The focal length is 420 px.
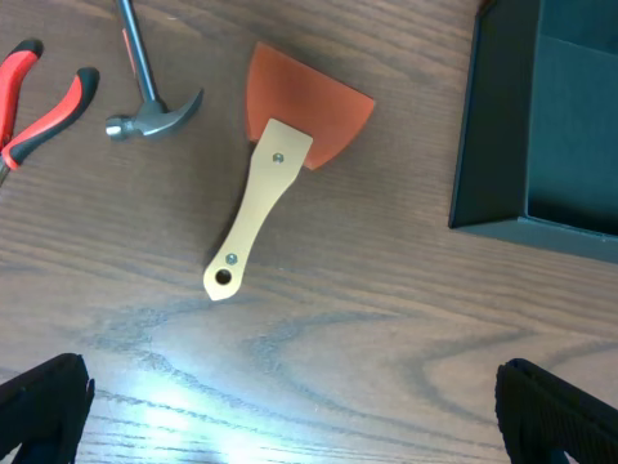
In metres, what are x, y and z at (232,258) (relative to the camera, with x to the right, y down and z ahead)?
(-0.051, 0.017, 0.275)

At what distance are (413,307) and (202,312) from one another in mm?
152

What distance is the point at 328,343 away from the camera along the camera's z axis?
296 millimetres

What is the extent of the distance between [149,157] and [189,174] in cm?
2.9

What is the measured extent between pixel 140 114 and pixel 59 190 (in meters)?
0.07

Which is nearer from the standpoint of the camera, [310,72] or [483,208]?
[483,208]

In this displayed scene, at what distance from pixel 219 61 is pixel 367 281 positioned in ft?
0.63

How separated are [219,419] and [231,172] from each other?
16.9 cm

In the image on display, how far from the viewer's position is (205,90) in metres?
0.30

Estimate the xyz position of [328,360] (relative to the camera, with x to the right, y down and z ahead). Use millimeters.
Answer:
(14, 90, 295)

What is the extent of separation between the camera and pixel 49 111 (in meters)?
0.27

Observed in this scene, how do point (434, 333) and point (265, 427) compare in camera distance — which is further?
point (434, 333)

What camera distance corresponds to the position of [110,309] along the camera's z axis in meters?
0.27

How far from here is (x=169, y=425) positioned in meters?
0.27

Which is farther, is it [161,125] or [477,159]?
[477,159]

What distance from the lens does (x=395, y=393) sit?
11.87 inches

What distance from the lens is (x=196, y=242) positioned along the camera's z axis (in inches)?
11.21

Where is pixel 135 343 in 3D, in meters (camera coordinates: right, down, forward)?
(-0.115, 0.074, 0.271)

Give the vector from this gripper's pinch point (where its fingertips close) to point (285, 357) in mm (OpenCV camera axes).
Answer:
(-12, 53, 194)

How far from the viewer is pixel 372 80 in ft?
1.05

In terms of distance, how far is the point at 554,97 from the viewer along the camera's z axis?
0.35 m

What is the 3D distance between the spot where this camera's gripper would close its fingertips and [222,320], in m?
0.20

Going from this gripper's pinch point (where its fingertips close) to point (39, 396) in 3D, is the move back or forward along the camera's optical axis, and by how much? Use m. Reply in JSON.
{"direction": "back", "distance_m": 0.019}

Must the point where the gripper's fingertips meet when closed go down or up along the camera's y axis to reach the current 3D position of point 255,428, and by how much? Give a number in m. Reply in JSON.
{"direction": "down", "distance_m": 0.099}

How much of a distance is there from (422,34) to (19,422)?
0.35 m
